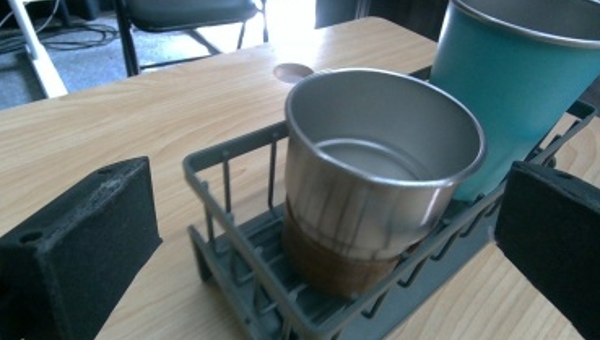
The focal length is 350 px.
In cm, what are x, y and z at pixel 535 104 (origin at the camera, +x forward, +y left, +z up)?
(16.8, -11.2, 3.1)

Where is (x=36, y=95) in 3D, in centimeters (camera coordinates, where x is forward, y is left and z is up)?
(134.7, 103.4, 29.4)

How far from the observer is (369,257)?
14.4cm

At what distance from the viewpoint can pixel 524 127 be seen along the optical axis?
180 millimetres

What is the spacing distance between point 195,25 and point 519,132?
97.4 centimetres

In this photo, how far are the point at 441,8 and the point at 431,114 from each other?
1392 mm

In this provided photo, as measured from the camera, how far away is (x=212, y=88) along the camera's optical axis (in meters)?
0.380

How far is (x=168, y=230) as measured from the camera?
0.246 m

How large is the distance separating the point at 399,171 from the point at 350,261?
5.4cm

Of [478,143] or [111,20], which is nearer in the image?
[478,143]

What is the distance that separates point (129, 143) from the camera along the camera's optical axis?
30.5 centimetres

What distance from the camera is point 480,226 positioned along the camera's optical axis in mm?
251

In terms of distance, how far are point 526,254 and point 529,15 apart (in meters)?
0.177

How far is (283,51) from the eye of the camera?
0.463 meters

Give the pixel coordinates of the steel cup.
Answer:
(379, 174)

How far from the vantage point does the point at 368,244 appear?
0.449 ft

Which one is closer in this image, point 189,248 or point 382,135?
point 382,135
